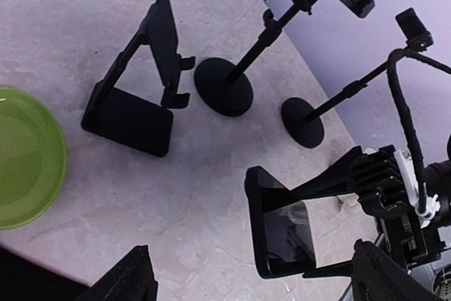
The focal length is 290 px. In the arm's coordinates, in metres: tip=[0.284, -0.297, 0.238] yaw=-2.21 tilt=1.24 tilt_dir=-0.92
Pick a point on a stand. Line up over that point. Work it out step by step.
Stand: pixel (124, 118)
Where the gripper would land: (110, 285)
Error right in the image: about -0.024 m, after correcting for the viewing angle (in raw pixels, the point is right of the landing spot)
Error up in the image: about 0.194 m
Image right, in the arm's axes = (cos(yaw), sin(yaw)) = (cos(-2.21), sin(-2.21)) = (-0.597, -0.803)
Image up, in the arm's axes = (-sin(yaw), cos(yaw)) = (0.803, -0.597)
Move = error right * image right + error up * image up = -0.024 * (-0.597, -0.803) + 0.194 * (0.803, -0.597) = (0.170, -0.097) m
New position = tip + move = (0.284, -0.297) + (0.170, -0.097) = (0.454, -0.394) m
Length of the move = sqrt(0.170^2 + (-0.097)^2) = 0.196 m
Already lined up (within 0.02 m)? 0.196 >= 0.02, so no
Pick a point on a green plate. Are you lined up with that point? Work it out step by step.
Green plate: pixel (25, 143)
Where the gripper would land: (110, 285)
Error right in the image: about -0.125 m
Error up in the image: about 0.114 m
Image right, in the arm's axes = (cos(yaw), sin(yaw)) = (cos(-2.21), sin(-2.21)) = (-0.597, -0.803)
Image up, in the arm's axes = (-sin(yaw), cos(yaw)) = (0.803, -0.597)
Move = error right * image right + error up * image up = -0.125 * (-0.597, -0.803) + 0.114 * (0.803, -0.597) = (0.166, 0.032) m
New position = tip + move = (0.284, -0.297) + (0.166, 0.032) = (0.450, -0.265) m
Length of the move = sqrt(0.166^2 + 0.032^2) = 0.169 m
Lined up (within 0.02 m)? 0.169 >= 0.02, so no
